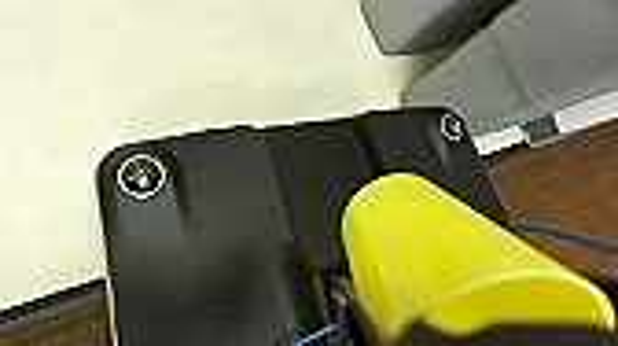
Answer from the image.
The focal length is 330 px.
Q1. I wonder if the spot at pixel x=270, y=93 is further away from the camera than the yellow bowl near x=450, y=266.
A1. Yes

Q2. I wonder if the spot at pixel x=472, y=222 is further away from the camera than the spot at pixel x=601, y=75.
A2. No

Q3. I wonder if the spot at pixel x=310, y=68 is further away from the camera than the spot at pixel x=137, y=226.
A3. Yes

